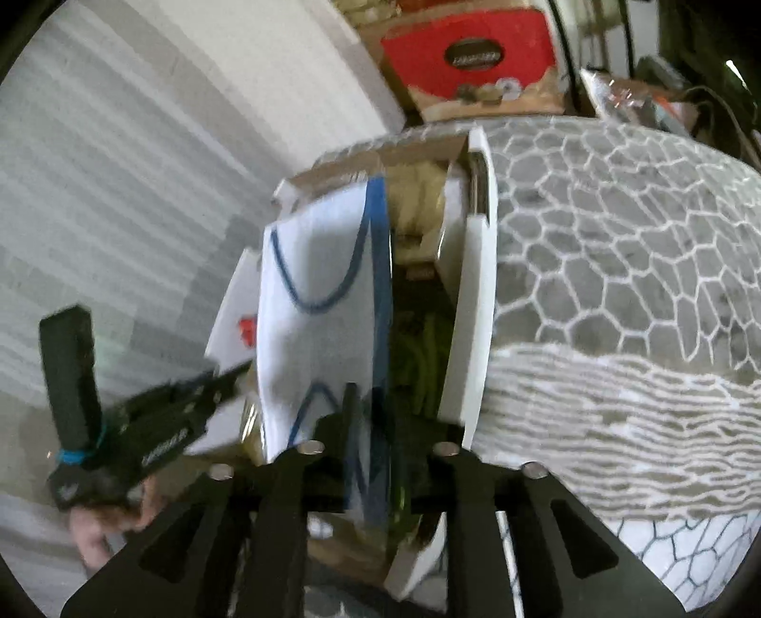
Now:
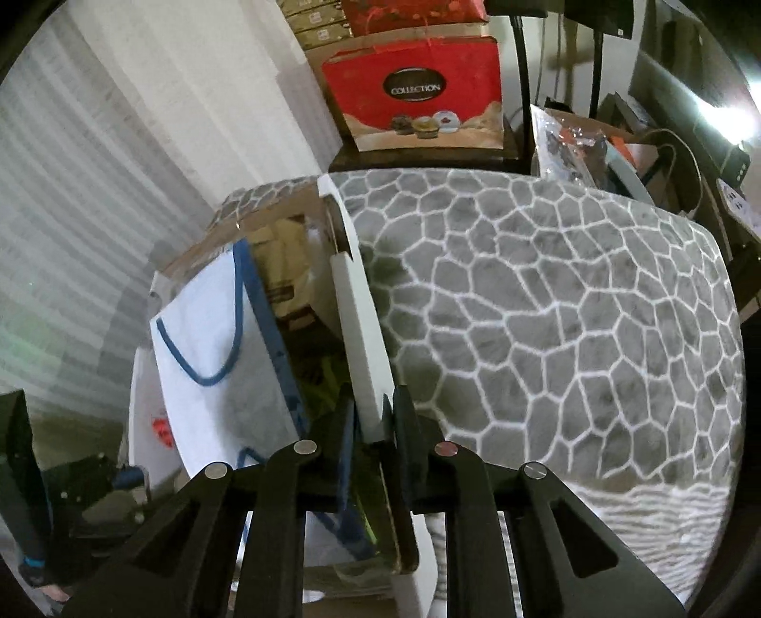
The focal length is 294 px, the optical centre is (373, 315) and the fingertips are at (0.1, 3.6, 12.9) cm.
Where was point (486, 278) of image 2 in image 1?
[613, 201]
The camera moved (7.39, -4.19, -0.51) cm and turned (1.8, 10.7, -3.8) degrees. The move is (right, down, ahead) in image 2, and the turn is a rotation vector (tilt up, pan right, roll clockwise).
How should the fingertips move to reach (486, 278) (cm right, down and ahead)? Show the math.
Match in image 1: (613, 201)
Lens distortion: too large to triangulate
Estimated depth ≈ 18.7 cm
Right of the camera ≈ 7.6 cm
Down from the camera ≈ -2.5 cm
Offset = (right, down, depth) − fingertips = (7.6, -2.5, 18.7) − (0.1, 3.6, 12.9) = (7.5, -6.1, 5.8) cm
Is that point where the fingertips would close? no
